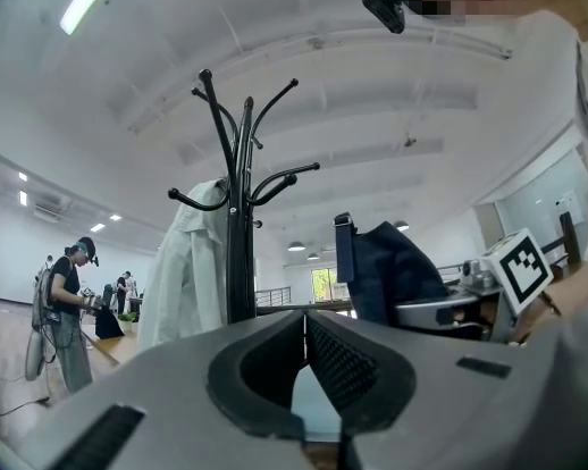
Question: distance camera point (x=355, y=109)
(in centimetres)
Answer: 214.0 centimetres

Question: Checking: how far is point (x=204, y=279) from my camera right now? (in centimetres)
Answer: 33.4 centimetres

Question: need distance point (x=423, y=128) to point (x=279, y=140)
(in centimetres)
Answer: 268.3 centimetres

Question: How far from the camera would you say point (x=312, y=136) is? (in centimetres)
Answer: 269.3 centimetres

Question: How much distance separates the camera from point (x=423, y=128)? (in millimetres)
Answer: 2322 millimetres

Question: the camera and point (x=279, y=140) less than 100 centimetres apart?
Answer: no

